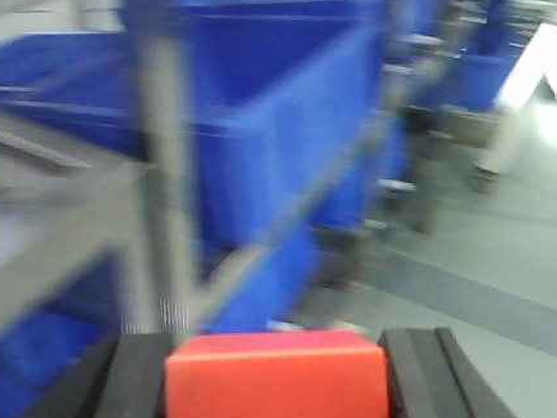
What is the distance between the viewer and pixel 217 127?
689 mm

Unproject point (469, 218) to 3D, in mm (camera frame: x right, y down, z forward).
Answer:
(650, 33, 2166)

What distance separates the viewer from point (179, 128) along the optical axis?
0.588 m

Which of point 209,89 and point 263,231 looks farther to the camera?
point 209,89

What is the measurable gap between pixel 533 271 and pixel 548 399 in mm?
510

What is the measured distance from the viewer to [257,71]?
46.72 inches

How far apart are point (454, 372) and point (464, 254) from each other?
6.463 feet

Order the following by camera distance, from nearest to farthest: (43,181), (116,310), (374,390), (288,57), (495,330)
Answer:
1. (374,390)
2. (43,181)
3. (116,310)
4. (288,57)
5. (495,330)

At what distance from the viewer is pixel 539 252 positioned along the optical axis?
79.28 inches

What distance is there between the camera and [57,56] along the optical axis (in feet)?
4.390

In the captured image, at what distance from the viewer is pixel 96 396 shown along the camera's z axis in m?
0.093

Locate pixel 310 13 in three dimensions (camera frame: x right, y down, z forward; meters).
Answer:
(0.061, -0.375, 1.227)

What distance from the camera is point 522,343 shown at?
5.445 ft

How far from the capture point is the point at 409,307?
5.776 ft

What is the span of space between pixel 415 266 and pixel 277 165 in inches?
49.18

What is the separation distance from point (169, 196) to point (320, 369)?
0.521 meters

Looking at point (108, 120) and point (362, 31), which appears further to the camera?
point (362, 31)

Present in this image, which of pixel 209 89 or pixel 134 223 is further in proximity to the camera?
pixel 209 89

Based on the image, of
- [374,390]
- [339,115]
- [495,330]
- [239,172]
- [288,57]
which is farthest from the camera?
[495,330]

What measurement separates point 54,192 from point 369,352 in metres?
0.461

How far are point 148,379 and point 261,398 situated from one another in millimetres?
17

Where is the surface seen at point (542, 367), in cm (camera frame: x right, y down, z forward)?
(65.6, 39.4, 159.3)

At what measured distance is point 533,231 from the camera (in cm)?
211.6
